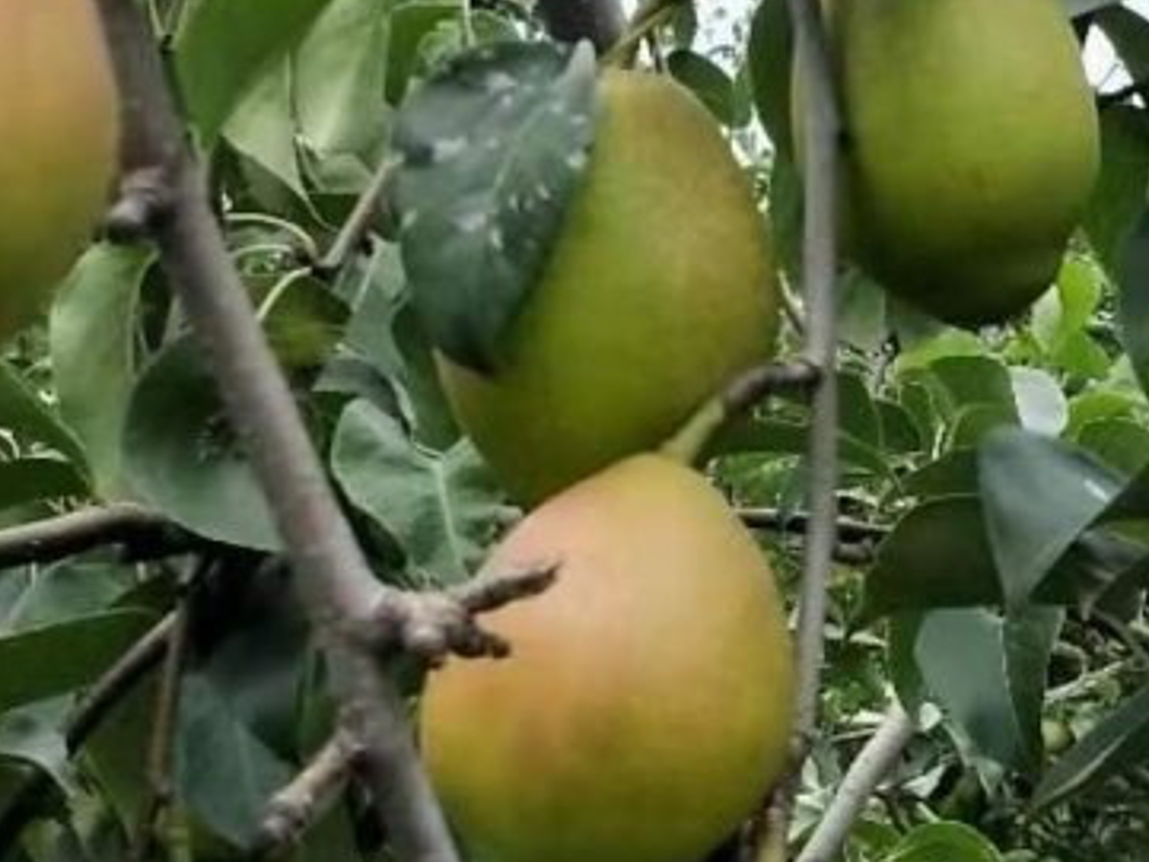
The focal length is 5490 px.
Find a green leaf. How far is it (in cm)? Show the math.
Position in the image: (491, 186)
Endpoints: (447, 348), (533, 39)
Size in pixels = √((533 - 447)² + (348 - 39)²) = 321 px
True size ≈ 5.6 cm
Depth = focal length × true size / size in pixels = 5490 × 5.6 / 321 = 95.8 cm
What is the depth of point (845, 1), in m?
1.030
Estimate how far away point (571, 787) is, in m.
0.922
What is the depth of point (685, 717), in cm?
91.8
